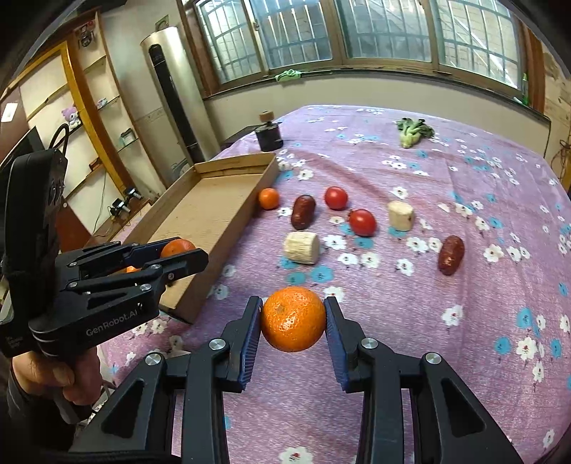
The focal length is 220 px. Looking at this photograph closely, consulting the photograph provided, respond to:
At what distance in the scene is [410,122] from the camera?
16.69 inches

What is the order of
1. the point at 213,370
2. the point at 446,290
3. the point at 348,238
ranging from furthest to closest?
1. the point at 348,238
2. the point at 446,290
3. the point at 213,370

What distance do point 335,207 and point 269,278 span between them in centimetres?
12.5

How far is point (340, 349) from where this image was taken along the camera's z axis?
81 millimetres

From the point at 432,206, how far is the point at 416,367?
0.248 meters

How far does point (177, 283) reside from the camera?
25.2 centimetres

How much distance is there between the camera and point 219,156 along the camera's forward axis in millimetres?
511

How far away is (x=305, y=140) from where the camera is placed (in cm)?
47.8

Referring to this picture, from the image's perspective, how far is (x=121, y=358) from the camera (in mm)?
179

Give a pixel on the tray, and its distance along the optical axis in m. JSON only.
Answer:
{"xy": [266, 178], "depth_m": 0.332}

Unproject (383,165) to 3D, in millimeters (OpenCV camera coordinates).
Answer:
(159, -140, 340)

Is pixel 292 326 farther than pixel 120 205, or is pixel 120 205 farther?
pixel 120 205

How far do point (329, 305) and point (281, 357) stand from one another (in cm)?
9.4

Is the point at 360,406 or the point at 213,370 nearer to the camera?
the point at 213,370

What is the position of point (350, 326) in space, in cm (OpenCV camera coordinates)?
(2.7, 3.6, 9.1)

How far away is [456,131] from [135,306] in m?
0.713

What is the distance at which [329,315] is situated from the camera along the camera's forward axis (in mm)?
107

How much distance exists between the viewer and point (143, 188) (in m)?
1.761
